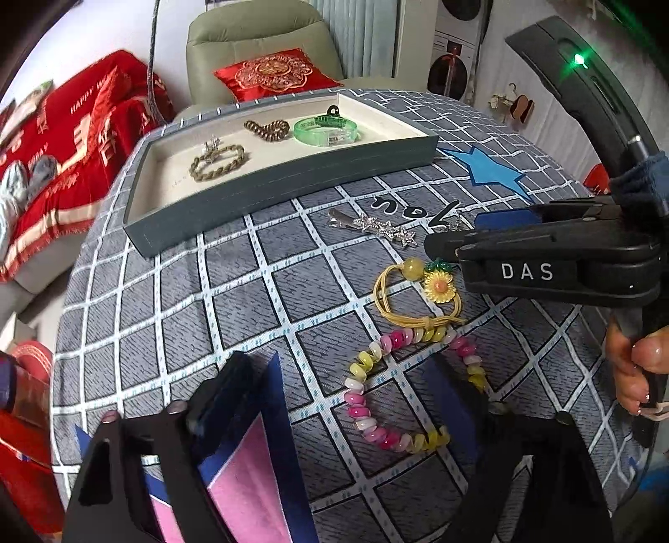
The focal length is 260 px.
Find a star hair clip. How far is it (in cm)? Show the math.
Pixel: (366, 223)
Edge pixels: (328, 213), (414, 239)
Apparent size = √((414 − 328)² + (239 − 213)²) = 90 px
Actual size ≈ 6.5 cm
Depth = focal length × actual size / apparent size = 260 × 6.5 / 90 = 18.8 cm
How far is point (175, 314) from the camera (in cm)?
13.5
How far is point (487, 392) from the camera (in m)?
0.11
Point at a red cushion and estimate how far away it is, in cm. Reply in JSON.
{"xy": [284, 72], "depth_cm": 73.5}
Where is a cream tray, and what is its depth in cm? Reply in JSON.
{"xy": [170, 208], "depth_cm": 14.4}
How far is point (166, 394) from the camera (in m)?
0.11
